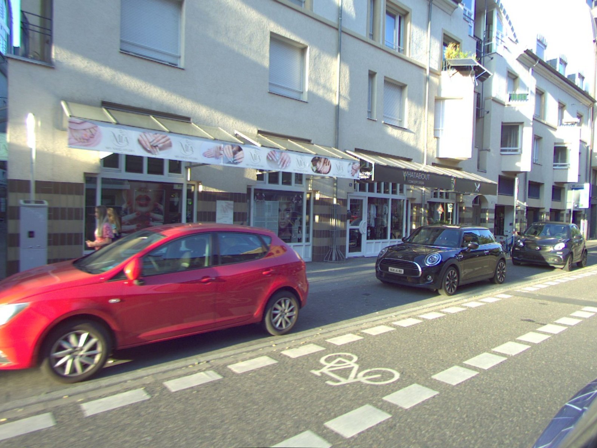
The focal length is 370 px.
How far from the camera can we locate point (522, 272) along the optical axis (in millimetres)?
11188

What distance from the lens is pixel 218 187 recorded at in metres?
9.54

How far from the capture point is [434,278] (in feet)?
25.3

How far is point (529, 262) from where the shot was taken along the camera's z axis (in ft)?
45.5

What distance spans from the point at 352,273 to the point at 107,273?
705 centimetres

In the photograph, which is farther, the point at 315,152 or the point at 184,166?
the point at 315,152

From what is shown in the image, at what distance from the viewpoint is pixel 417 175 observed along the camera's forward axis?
12.9m

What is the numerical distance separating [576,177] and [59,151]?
2924 cm

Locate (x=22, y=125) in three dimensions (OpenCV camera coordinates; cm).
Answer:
(-529, -181, 680)

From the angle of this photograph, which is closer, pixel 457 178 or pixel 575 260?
pixel 575 260

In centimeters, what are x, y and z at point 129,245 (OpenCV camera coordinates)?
(-200, 25, 427)

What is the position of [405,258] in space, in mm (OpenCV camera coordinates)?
(2268, 697, 8043)

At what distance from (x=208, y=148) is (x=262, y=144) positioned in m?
1.44

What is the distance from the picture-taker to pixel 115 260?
12.9 feet

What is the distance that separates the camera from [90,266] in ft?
13.1

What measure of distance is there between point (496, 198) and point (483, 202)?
69cm

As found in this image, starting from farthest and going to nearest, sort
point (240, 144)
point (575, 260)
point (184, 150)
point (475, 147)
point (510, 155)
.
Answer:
point (510, 155)
point (475, 147)
point (575, 260)
point (240, 144)
point (184, 150)

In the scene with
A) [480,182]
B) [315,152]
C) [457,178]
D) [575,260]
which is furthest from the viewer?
[480,182]

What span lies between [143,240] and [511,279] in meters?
9.57

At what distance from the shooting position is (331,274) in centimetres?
958

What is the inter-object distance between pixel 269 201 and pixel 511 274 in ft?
23.4

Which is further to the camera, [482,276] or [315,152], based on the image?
[315,152]

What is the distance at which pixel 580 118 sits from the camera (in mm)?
25190
